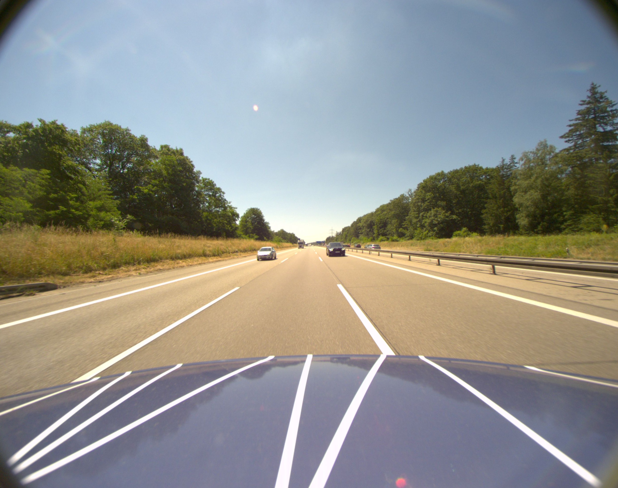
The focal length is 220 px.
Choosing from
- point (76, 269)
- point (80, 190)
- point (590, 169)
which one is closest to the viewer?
point (76, 269)

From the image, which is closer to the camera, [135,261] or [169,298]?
[169,298]

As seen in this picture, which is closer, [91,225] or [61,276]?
[61,276]

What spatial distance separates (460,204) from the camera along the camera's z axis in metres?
68.4

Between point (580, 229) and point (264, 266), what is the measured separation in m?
63.3

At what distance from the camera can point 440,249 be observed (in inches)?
1759

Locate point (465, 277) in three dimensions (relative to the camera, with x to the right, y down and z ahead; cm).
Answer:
(669, 131, 934)

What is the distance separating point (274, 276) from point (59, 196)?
980 inches

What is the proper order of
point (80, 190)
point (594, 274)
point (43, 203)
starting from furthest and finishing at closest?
point (80, 190) → point (43, 203) → point (594, 274)

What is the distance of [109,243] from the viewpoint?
583 inches

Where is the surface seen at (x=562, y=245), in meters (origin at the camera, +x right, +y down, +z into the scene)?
(28.71, -0.16, 24.71)

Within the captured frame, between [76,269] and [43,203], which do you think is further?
[43,203]

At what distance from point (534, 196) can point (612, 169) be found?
14.1 m

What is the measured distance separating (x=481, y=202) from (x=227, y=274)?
257 ft

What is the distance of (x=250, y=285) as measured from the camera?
9.28m

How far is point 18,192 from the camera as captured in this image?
19.0 m

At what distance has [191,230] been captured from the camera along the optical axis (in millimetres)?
42504

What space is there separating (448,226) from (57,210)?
287 ft

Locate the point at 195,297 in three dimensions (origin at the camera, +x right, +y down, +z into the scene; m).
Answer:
(-3.88, 1.73, 7.33)

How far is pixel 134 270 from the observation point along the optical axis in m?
14.3

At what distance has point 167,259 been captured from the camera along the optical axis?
18.8m

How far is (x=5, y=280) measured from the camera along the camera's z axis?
877cm

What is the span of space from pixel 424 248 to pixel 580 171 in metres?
30.7
